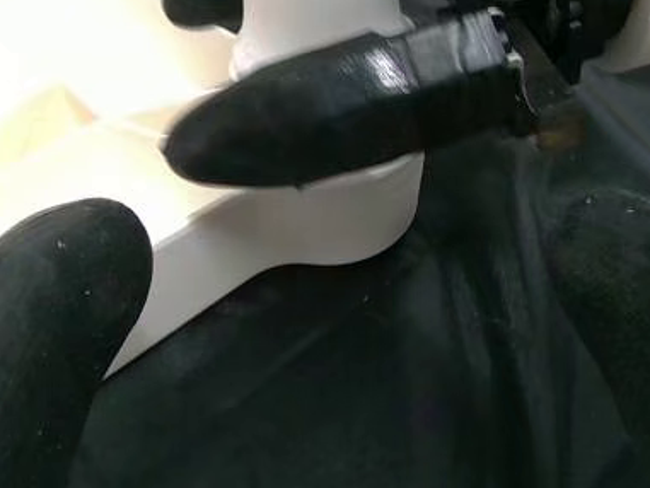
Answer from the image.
**For this photo, is the surface at column 521, row 326 or the surface at column 82, row 36 closer to the camera?**
Between the surface at column 521, row 326 and the surface at column 82, row 36, the one more in the foreground is the surface at column 521, row 326.

**the depth at the surface at column 46, row 96?**
The surface at column 46, row 96 appears at a camera distance of 222 millimeters.

**How far back from the lens is the surface at column 277, row 261?**
The z-distance from the camera to the surface at column 277, row 261 is 202 millimeters.

**What depth does the camera see the surface at column 302, row 362 at?**
From the lens, the surface at column 302, row 362 is about 182 millimeters away.

**Give the depth of the surface at column 649, row 135 relative to the camera.**
The z-distance from the camera to the surface at column 649, row 135 is 228 millimeters.

**Check whether the distance from the camera to the surface at column 640, row 19 exceeds 290 millimeters. Write 1 for yes and 0 for no.**
0

**Can you estimate how far the surface at column 640, row 19 is from the surface at column 82, row 36?**
From the surface at column 82, row 36 to the surface at column 640, row 19 it is 192 millimeters.

